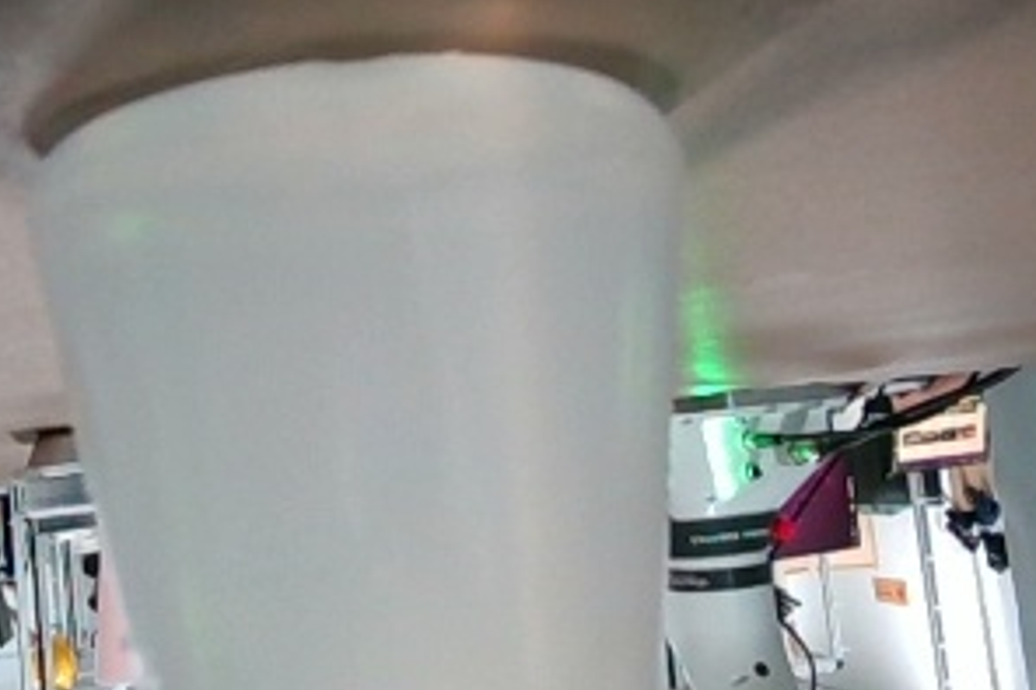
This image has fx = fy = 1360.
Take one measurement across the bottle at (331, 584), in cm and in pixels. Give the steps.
Physical span ≈ 5.9 cm
Endpoints: (120, 584), (663, 584)
Span in the image = 663 − 120 = 543 px
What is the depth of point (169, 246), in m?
0.130
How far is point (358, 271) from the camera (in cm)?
12.8
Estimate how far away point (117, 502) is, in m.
0.144
